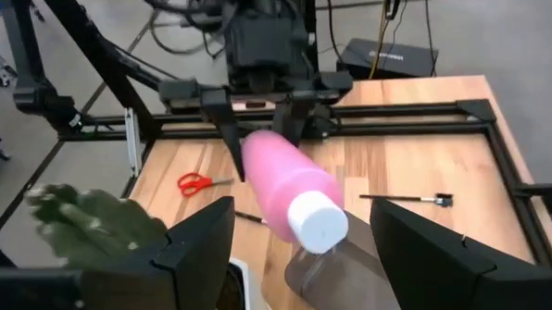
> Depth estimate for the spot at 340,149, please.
629 millimetres.
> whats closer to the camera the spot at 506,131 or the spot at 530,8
The spot at 506,131.
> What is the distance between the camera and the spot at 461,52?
2130 millimetres.
